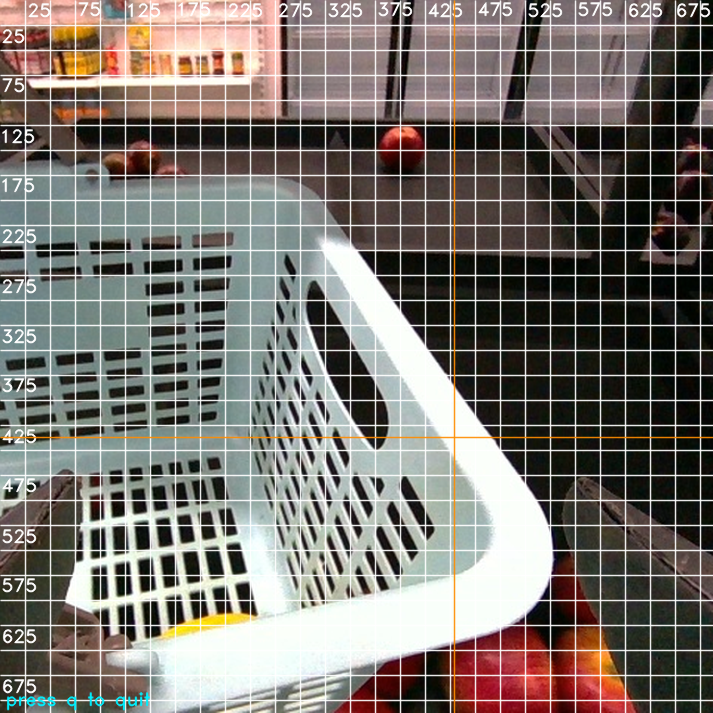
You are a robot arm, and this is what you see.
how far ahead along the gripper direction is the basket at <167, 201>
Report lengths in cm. around 26.5 centimetres
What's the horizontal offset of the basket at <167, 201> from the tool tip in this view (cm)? 6.9 centimetres left
